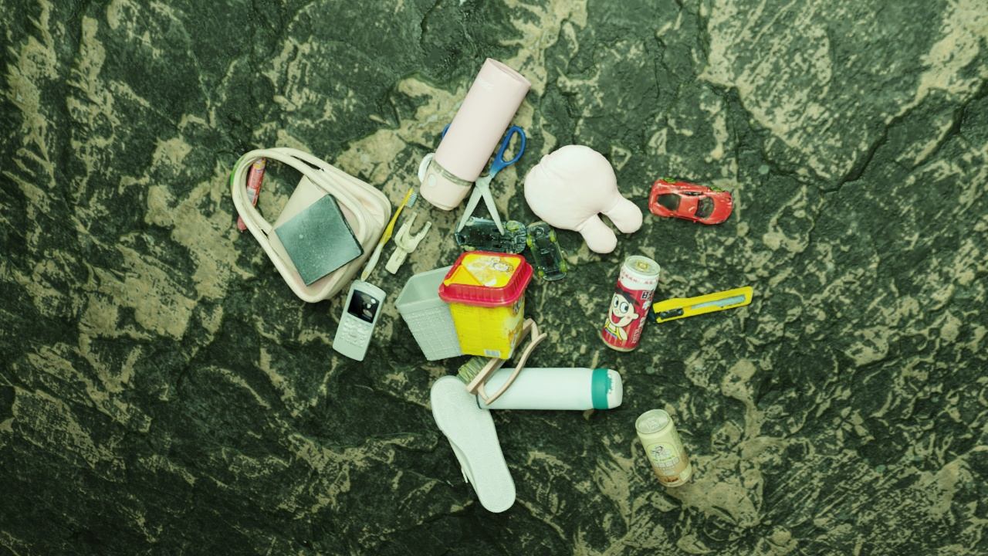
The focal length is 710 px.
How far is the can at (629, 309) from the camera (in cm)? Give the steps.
Edges: (646, 257), (615, 350)
True size across the view ≈ 13.9 cm
Size in pixels = √((646 − 615)² + (350 − 257)²) = 98 px
Depth = focal length × true size ÷ size in pixels = 710 × 13.9 ÷ 98 = 100.7 cm
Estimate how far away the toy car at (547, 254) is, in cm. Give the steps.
Edges: (535, 222), (556, 280)
True size across the view ≈ 8.8 cm
Size in pixels = √((556 − 535)² + (280 − 222)²) = 62 px
Depth = focal length × true size ÷ size in pixels = 710 × 8.8 ÷ 62 = 100.8 cm
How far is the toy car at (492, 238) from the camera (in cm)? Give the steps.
Edges: (455, 233), (526, 239)
True size across the view ≈ 10.4 cm
Size in pixels = √((526 − 455)² + (239 − 233)²) = 71 px
Depth = focal length × true size ÷ size in pixels = 710 × 10.4 ÷ 71 = 104.0 cm
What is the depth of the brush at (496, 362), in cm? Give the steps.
Edges: (536, 323), (473, 394)
True size across the view ≈ 14.4 cm
Size in pixels = √((536 − 473)² + (394 − 323)²) = 95 px
Depth = focal length × true size ÷ size in pixels = 710 × 14.4 ÷ 95 = 107.6 cm
